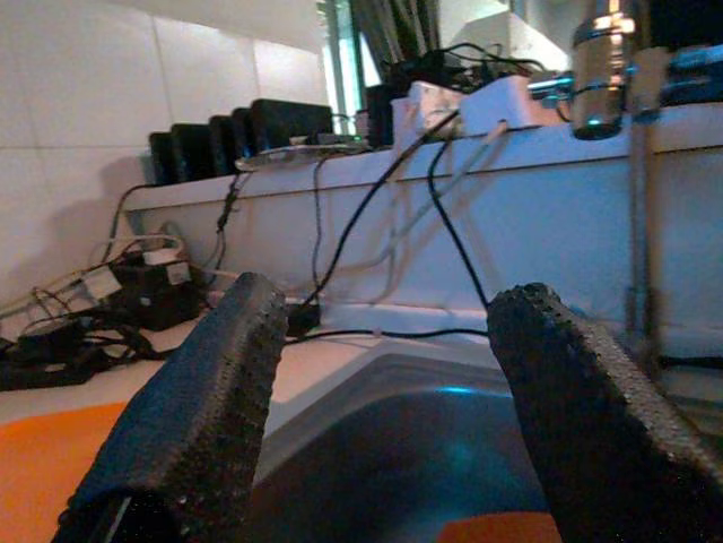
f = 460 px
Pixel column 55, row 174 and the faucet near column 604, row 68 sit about 90.7 centimetres from each other.
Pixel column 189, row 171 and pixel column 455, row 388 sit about 63.0 centimetres from each other.
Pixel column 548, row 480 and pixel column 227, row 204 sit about 66.7 centimetres from each other.
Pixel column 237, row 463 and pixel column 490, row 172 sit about 45.9 centimetres from each other.
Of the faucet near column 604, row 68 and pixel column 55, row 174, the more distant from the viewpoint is pixel column 55, row 174.
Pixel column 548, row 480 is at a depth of 7.8 centimetres.
